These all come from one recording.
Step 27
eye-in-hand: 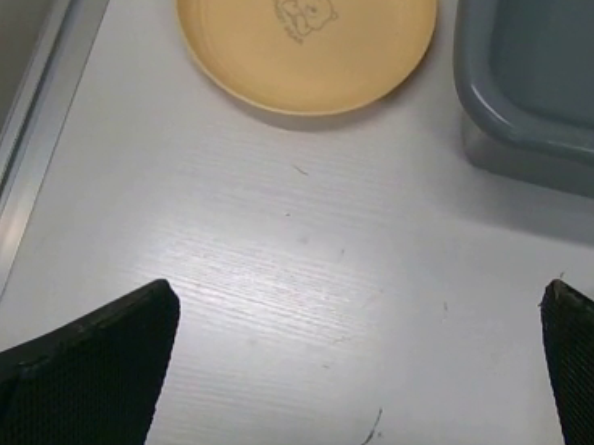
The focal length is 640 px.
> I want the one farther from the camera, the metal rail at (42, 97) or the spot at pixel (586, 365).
metal rail at (42, 97)
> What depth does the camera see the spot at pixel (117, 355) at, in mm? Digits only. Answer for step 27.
120
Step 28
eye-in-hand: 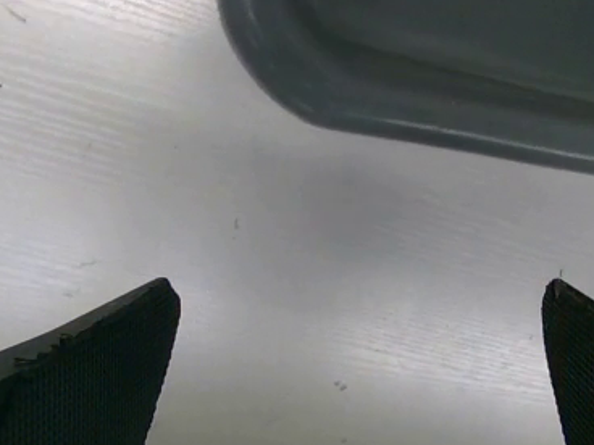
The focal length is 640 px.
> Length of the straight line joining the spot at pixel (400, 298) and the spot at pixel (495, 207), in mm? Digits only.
79
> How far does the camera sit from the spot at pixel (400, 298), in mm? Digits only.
377
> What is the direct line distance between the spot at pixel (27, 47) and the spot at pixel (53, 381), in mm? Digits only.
259
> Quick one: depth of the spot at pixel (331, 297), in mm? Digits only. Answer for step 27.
449
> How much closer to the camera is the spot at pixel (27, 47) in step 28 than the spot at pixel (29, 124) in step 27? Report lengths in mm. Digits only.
169
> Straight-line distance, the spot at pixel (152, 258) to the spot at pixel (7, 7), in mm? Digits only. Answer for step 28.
139
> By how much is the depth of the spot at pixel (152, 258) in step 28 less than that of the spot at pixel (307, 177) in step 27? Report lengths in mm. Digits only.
115
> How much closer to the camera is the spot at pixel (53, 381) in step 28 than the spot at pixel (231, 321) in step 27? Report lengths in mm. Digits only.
348
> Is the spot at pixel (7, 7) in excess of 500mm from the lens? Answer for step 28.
No.
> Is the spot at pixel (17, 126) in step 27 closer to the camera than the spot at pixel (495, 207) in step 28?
No.
